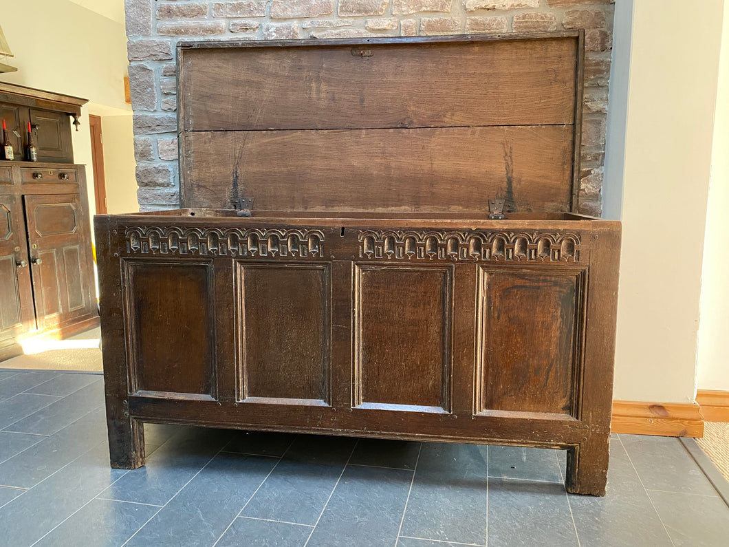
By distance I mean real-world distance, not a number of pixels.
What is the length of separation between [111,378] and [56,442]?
0.51m

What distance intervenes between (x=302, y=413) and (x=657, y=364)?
4.71ft

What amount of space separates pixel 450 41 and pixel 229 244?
1278 millimetres

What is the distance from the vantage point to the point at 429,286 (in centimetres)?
174

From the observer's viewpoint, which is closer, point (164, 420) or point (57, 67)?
point (164, 420)

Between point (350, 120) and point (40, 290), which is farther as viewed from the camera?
point (40, 290)

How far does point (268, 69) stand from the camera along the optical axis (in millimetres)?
2418

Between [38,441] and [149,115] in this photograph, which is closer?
[38,441]

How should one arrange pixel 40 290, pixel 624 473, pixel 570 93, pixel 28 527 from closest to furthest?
pixel 28 527
pixel 624 473
pixel 570 93
pixel 40 290

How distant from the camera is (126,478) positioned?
1857 mm

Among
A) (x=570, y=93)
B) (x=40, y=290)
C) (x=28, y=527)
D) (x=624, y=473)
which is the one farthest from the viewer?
(x=40, y=290)

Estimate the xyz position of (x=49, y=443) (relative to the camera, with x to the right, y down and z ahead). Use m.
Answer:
(-1.23, 0.66, 2.14)

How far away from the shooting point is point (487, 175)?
233 centimetres

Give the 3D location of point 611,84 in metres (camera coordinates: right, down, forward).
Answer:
(1.00, -0.76, 2.22)

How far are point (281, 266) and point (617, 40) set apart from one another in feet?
5.22

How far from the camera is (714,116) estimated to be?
210 centimetres

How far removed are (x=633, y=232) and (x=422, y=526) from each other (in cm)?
138

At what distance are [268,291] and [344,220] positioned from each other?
1.14 ft

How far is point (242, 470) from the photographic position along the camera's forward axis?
6.28 feet

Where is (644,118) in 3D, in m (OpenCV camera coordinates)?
(1.07, -0.59, 2.09)

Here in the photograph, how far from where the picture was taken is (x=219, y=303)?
1.82 m

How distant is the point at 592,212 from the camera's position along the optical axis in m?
2.30

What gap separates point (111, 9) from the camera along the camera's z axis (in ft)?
16.8
